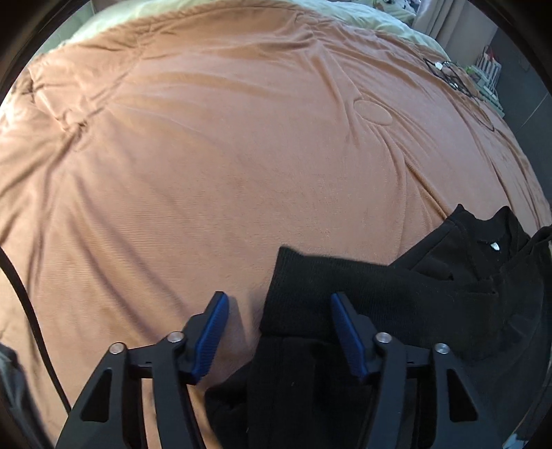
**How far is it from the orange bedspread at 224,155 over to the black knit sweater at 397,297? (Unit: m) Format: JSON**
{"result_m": 0.167}

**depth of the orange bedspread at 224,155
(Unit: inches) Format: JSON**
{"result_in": 6.5}

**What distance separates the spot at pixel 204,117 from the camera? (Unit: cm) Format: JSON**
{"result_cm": 18.2}

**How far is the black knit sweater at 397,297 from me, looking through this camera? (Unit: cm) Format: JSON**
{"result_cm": 11.4}

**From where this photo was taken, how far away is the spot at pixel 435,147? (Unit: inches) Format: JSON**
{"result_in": 7.7}

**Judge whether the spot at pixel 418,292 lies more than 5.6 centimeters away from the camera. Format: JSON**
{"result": true}

